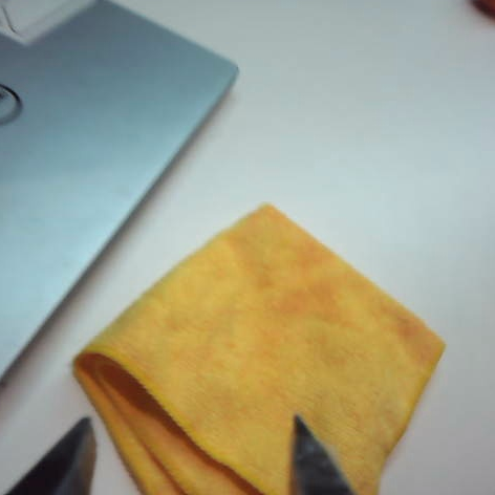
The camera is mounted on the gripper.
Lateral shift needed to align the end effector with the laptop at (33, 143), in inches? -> 4.5 to the left
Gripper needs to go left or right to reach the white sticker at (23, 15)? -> left
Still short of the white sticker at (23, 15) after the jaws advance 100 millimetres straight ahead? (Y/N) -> Y
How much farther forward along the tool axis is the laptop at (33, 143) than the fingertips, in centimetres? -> 21.0
